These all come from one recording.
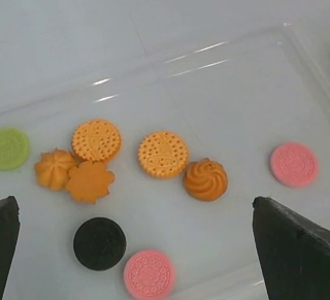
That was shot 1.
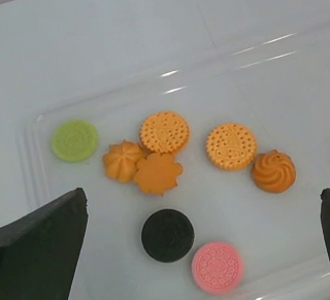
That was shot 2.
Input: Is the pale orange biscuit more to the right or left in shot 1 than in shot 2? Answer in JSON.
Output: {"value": "left"}
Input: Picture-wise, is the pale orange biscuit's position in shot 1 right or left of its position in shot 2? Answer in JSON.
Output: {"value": "left"}
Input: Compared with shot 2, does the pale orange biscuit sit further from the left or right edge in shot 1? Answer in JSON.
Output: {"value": "right"}
